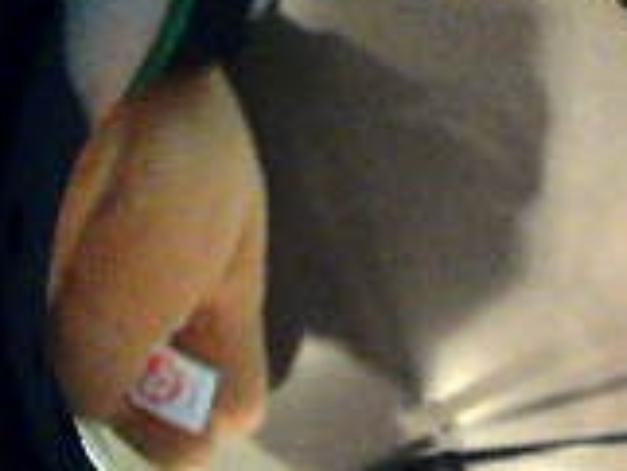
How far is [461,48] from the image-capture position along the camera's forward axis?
0.071 meters

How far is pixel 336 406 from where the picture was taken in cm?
10.8

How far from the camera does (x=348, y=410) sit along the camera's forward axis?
0.350 ft

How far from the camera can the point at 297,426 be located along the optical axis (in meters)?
0.117

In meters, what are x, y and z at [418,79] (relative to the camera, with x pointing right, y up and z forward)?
(0.024, 0.042, 0.076)

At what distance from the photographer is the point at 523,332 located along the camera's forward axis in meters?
0.079

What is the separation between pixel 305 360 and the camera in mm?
107

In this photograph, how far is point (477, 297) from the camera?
0.082m

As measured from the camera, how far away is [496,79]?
0.225ft

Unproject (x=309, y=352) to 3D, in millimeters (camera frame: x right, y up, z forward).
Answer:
(-4, -37, 105)

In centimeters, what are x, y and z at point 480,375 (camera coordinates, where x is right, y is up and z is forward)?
(4.9, -4.7, 8.7)

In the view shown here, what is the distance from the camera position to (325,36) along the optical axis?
0.274 feet

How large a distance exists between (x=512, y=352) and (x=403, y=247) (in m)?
0.049
